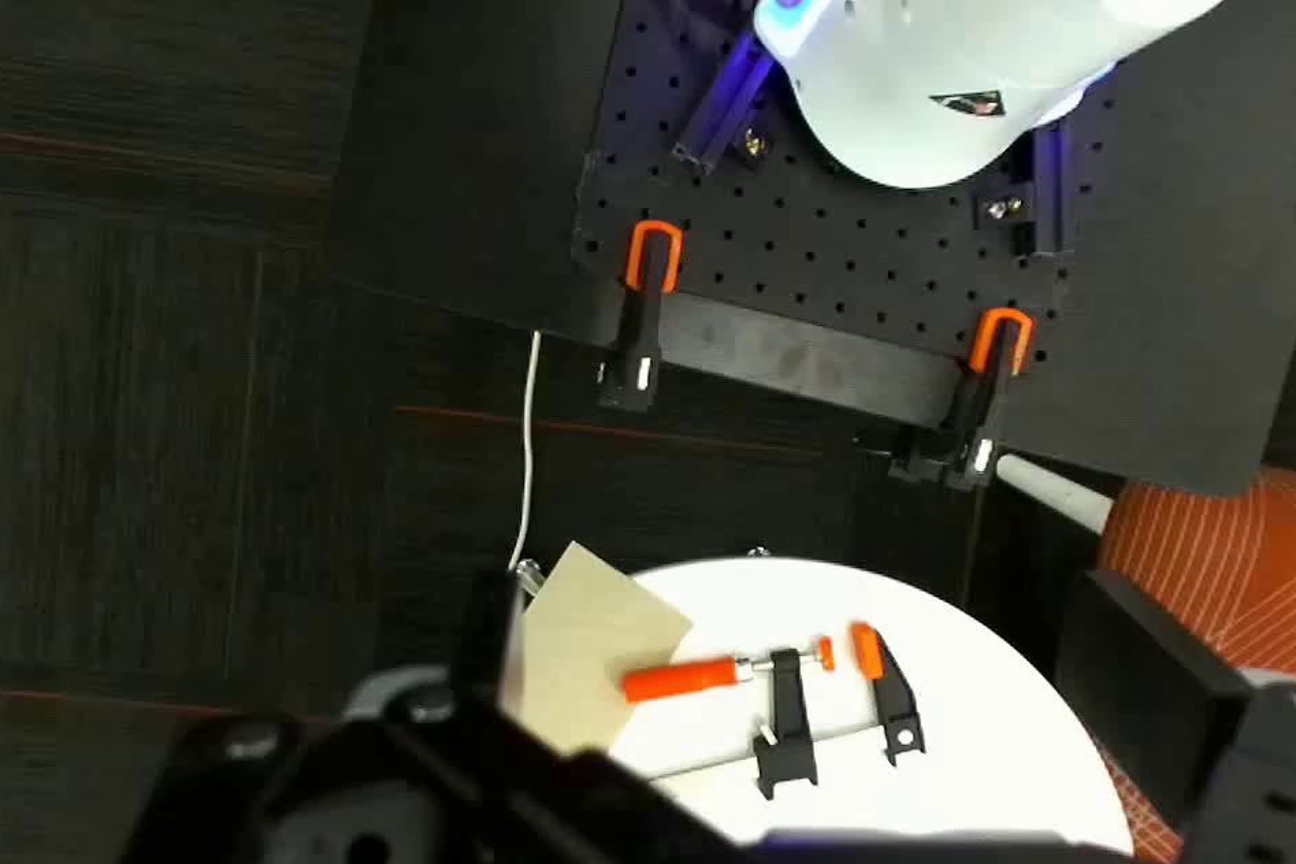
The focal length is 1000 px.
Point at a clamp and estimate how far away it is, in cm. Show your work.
Pixel: (656, 237)
Opposite edges: (622, 408), (657, 221)
Size in the image = √((657 - 622)² + (408 - 221)²) = 190 px
Real size ≈ 11.0 cm
Depth = focal length × real size / size in the image = 1000 × 11.0 / 190 = 57.9 cm
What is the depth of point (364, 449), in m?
1.408
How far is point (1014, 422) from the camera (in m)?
0.635
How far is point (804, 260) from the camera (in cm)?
60.7
